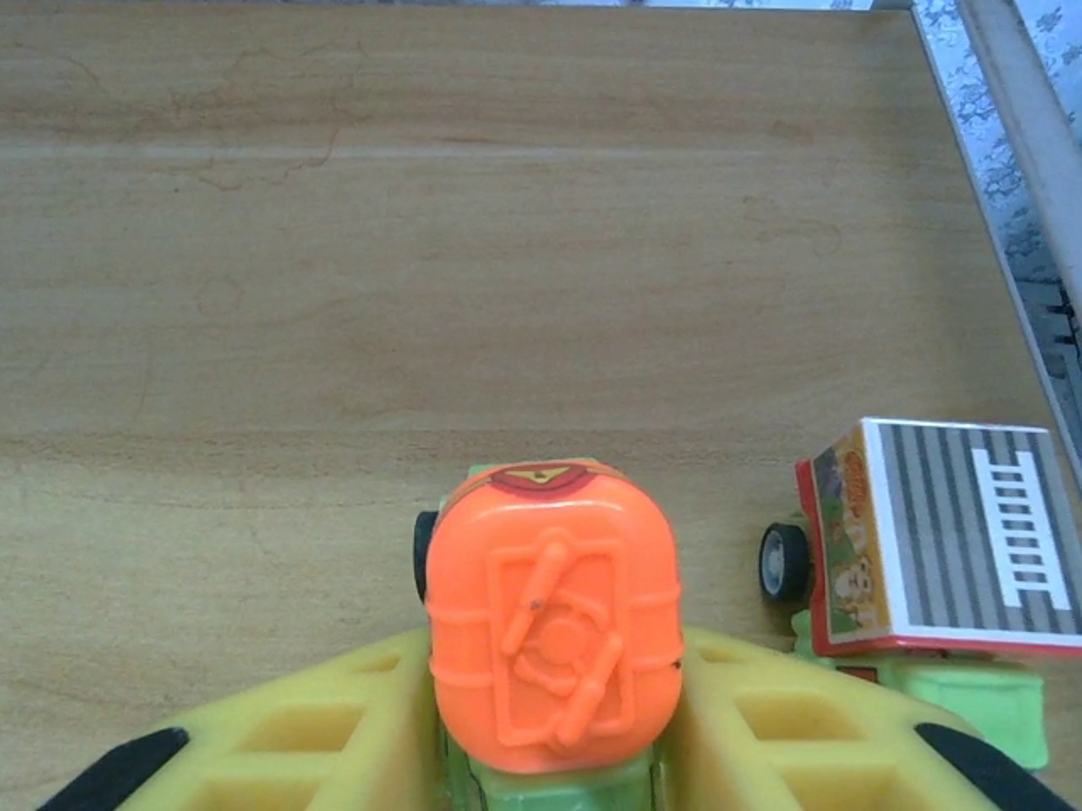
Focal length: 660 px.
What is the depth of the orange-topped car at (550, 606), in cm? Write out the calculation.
Real size ~ 3.0 cm
Opposite edges: (536, 464), (567, 768)
Apparent size = sqrt((567 - 536)**2 + (768 - 464)**2) = 306 px
Depth = focal length * real size / apparent size = 660 * 3.0 / 306 = 6.5 cm
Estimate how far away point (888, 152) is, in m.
0.156
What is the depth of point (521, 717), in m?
0.063
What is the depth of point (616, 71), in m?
0.165
